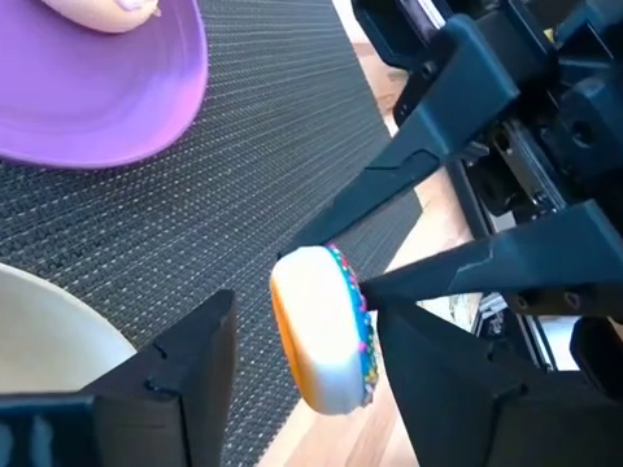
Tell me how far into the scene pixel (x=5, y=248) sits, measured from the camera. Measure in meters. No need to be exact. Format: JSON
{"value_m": 0.16}

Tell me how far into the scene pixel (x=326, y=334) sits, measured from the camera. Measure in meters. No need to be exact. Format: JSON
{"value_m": 0.10}

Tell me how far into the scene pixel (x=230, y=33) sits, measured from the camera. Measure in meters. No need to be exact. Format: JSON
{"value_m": 0.32}

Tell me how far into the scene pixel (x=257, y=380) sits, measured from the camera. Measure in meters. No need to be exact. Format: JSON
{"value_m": 0.25}

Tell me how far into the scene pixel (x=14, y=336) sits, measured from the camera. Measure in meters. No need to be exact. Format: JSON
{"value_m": 0.15}

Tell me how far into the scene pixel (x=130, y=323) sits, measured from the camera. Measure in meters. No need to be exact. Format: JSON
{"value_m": 0.19}

